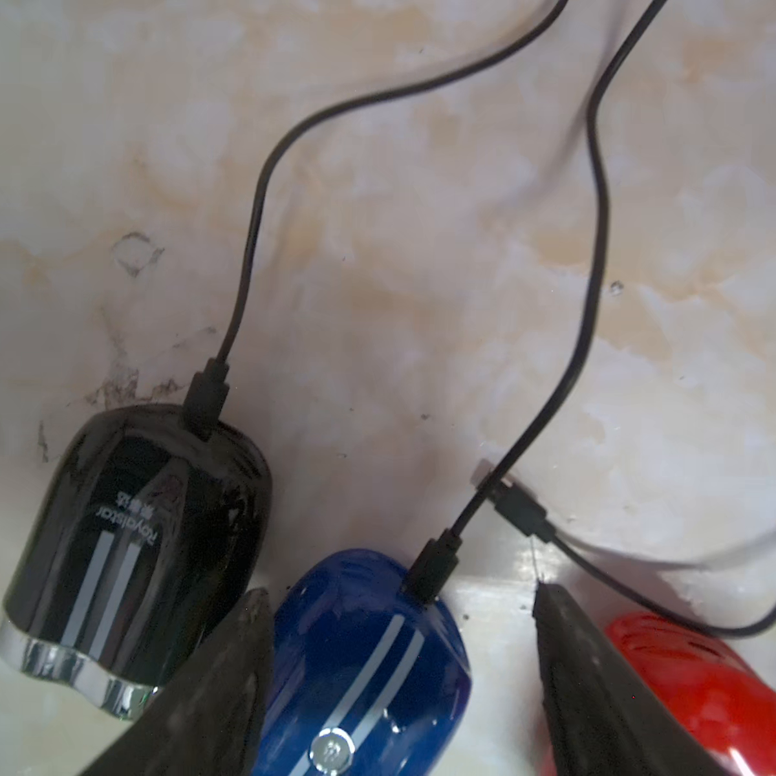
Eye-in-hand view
Operator: Which side, left or right, should the arm veer to avoid clipping the black shaver at pixel (136, 559)?
Robot: right
Operator: If the red shaver at pixel (707, 692) got shoved away from the blue shaver at pixel (363, 672), would it move to the right from the camera's view?
Robot: yes
Operator: Relative to the loose connector at pixel (518, 506), is the camera's pointing error a leftward one?
Robot: yes
Operator: Would shoving the loose connector at pixel (518, 506) rightward bring it closer to the middle of the picture?
Robot: no
Operator: In a horizontally flipped copy of this photo, which side would the blue shaver at pixel (363, 672) be on compared with the red shaver at pixel (707, 692), left or right?
Robot: right
Operator: Taking the top-left corner as the origin, which would have the minimum y pixel coordinate, the loose connector at pixel (518, 506) or the blue shaver at pixel (363, 672)?
Robot: the loose connector
